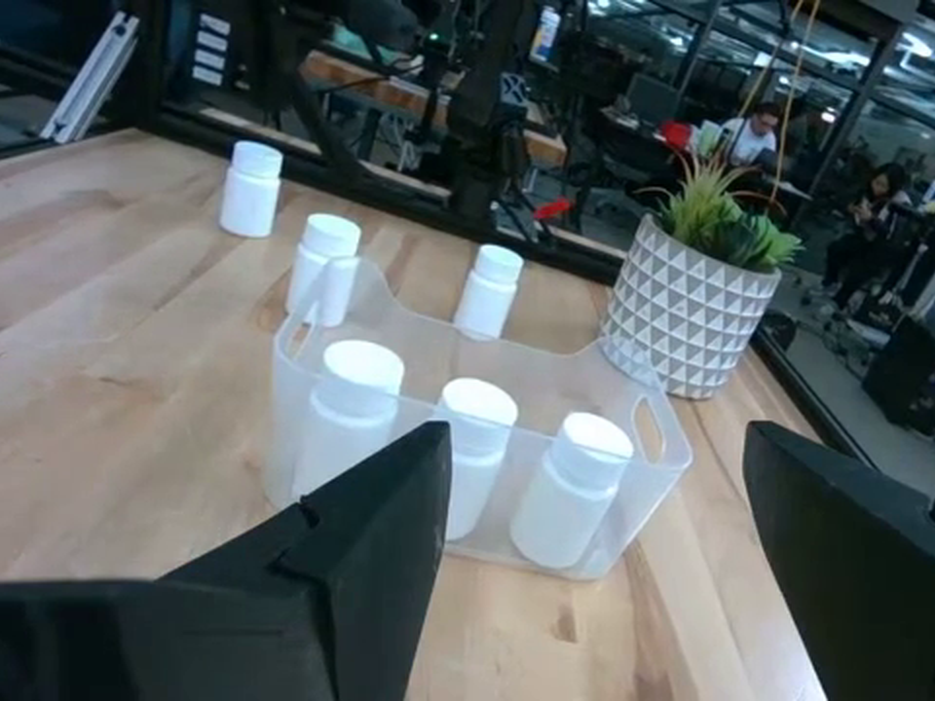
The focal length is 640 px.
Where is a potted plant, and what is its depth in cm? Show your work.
Pixel: (698, 279)
Opposite edges: (634, 242), (763, 311)
Size in the image = √((763 − 634)² + (311 − 242)²) = 146 px
Actual size ≈ 12.3 cm
Distance from the camera = focal length × actual size ÷ size in the image = 640 × 12.3 ÷ 146 = 53.9 cm
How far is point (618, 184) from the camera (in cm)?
349.5
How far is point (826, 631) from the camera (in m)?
0.087
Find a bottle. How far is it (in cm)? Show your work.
Pixel: (571, 489)
Opposite edges: (535, 563), (607, 420)
Size in the image = √((607 − 535)² + (563 − 420)²) = 160 px
Actual size ≈ 7.8 cm
Distance from the camera = focal length × actual size ÷ size in the image = 640 × 7.8 ÷ 160 = 31.2 cm
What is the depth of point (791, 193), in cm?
426.6
